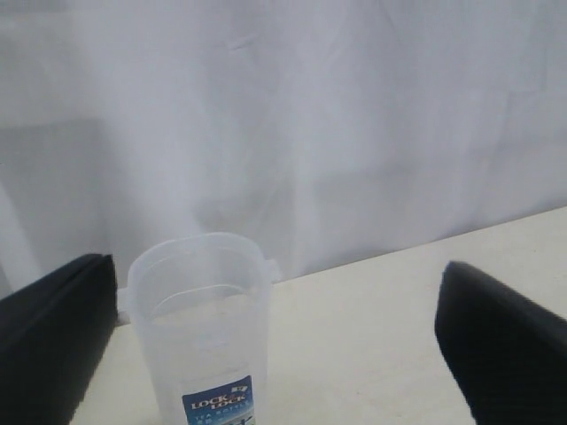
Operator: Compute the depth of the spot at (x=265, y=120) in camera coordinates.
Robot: 39.1 cm
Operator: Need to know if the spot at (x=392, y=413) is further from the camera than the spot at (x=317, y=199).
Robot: No
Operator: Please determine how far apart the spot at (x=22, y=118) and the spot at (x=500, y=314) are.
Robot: 32.4 cm
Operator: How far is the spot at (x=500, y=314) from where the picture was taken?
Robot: 8.1 cm
